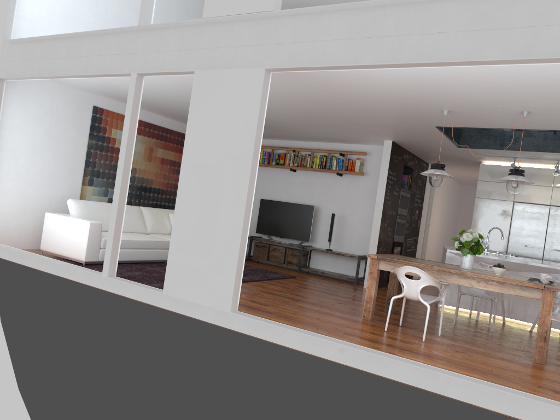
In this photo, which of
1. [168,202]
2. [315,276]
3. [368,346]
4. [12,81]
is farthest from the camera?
[168,202]

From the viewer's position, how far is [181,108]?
791 centimetres

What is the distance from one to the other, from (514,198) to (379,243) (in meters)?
2.55

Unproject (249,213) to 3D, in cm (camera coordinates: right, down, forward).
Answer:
(-26, 3, 418)

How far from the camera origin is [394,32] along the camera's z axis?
3651mm

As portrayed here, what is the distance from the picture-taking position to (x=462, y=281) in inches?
196

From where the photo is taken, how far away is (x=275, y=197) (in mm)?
9816

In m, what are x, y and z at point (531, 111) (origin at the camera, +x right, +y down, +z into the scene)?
(2.68, -1.05, 5.18)

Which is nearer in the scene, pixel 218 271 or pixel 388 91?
pixel 218 271

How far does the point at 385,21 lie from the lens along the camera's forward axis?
370 cm

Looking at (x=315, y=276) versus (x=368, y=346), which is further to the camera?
(x=315, y=276)

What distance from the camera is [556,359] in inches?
192

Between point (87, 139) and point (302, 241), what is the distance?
13.8ft

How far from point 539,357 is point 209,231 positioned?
331 cm

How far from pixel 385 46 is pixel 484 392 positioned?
100 inches

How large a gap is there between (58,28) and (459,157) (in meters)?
6.92

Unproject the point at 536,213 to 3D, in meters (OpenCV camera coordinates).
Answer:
(4.38, 0.05, 8.28)

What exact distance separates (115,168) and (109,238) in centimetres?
359

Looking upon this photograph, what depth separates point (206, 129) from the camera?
4.39m

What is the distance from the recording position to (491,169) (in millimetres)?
8688

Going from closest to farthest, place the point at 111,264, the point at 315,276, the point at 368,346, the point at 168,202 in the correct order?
the point at 368,346 < the point at 111,264 < the point at 315,276 < the point at 168,202

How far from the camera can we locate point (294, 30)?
4.11m

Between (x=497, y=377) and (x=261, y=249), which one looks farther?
(x=261, y=249)
